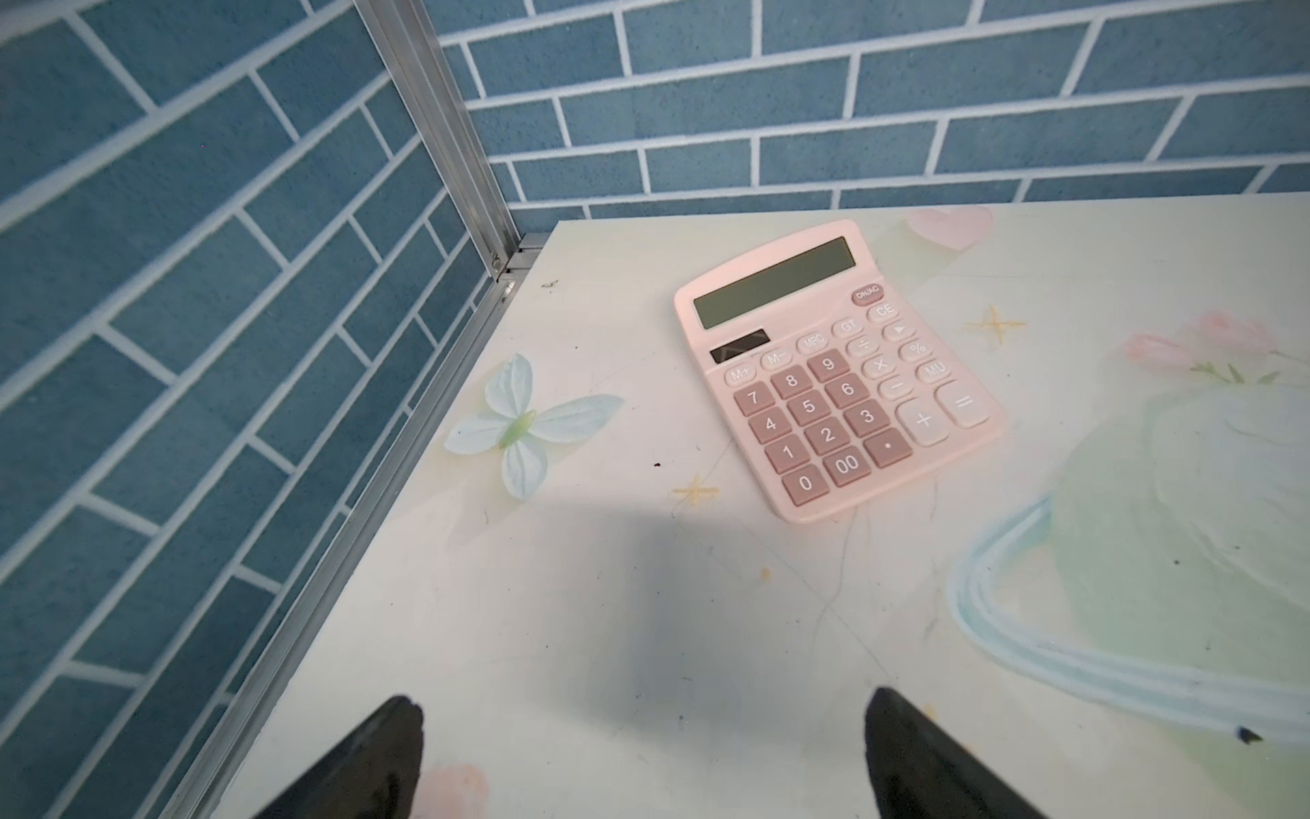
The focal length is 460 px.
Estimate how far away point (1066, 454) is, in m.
0.21
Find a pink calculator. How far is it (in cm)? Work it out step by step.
Location: (848, 399)
Opposite edges: (770, 242), (900, 484)
Size in pixels = sqrt((900 - 770)**2 + (484 - 242)**2) = 275 px
True size ~ 14.6 cm
Depth = focal length * true size / size in pixels = 460 * 14.6 / 275 = 24.4 cm
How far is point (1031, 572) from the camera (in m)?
0.19
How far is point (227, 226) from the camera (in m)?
0.26
